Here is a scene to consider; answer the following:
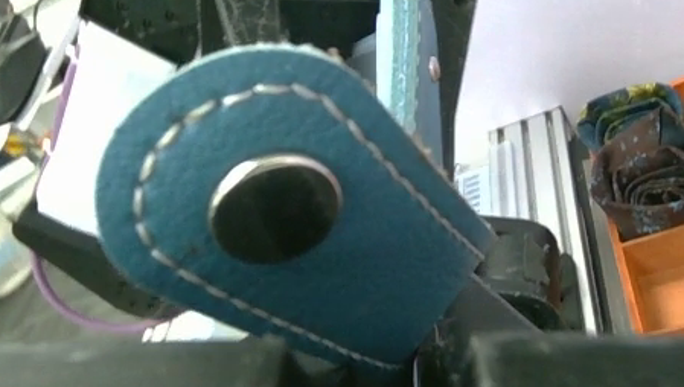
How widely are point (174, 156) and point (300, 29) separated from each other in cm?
16.2

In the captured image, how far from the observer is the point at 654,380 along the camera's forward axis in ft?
0.10

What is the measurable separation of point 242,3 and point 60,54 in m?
0.45

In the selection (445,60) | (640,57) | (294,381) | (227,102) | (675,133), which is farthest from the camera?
(640,57)

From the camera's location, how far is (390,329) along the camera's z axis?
2.69 inches

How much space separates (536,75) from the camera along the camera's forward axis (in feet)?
2.31

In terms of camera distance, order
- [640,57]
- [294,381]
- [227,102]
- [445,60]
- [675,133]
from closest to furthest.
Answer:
[294,381]
[227,102]
[445,60]
[675,133]
[640,57]

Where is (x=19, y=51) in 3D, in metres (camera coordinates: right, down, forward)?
(-0.269, -0.121, 0.577)

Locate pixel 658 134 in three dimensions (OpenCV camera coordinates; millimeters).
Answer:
(268, -49, 530)

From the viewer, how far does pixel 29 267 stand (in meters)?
3.50

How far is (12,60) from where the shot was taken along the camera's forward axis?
57.1cm

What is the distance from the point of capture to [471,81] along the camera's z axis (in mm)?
723

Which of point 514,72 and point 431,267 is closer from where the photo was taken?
point 431,267

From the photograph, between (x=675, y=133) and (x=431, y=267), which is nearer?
(x=431, y=267)

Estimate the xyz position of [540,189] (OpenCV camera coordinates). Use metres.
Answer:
(0.206, -0.004, 0.666)

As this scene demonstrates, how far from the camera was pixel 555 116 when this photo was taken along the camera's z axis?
72.6 cm

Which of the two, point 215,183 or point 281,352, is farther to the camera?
point 215,183

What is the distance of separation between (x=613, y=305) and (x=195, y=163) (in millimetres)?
543

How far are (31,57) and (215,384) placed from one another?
0.61 metres

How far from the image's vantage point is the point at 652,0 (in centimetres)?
61.8

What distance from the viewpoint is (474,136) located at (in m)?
0.78
